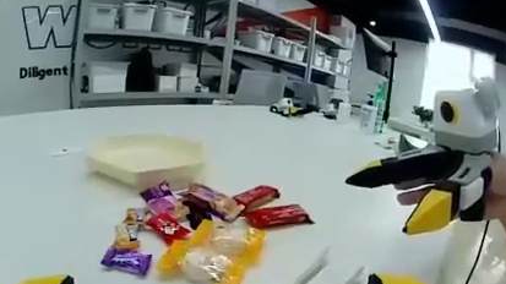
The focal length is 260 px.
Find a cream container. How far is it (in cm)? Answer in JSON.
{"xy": [148, 159], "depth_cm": 45.7}
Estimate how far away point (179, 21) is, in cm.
206.0
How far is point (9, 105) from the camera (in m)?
1.868
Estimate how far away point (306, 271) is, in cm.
22.8
